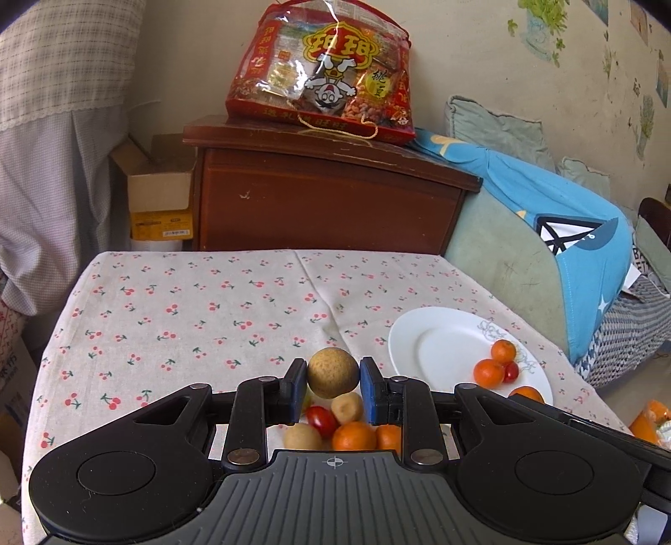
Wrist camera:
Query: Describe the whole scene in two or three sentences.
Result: A black gripper reaches over a table covered with a white cloth patterned with small red cherries, with a tan round fruit between its jaws and more small round fruits just behind it. A white plate holding a few orange and red fruits sits to the right. In the background are a reddish-brown wooden cabinet with a red package on top, a cardboard box, and a sofa with a blue cloth draped over it.
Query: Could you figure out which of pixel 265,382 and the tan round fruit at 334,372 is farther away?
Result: The tan round fruit at 334,372
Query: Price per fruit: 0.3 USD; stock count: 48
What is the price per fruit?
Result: The price per fruit is 0.3 USD.
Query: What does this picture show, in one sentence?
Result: A black two-jawed gripper is positioned around a round tan fruit above a cloth-covered table in a living space.
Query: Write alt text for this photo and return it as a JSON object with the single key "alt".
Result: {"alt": "Black gripper around a tan round fruit over a cherry-patterned tablecloth, with a white plate of small fruits to the right"}
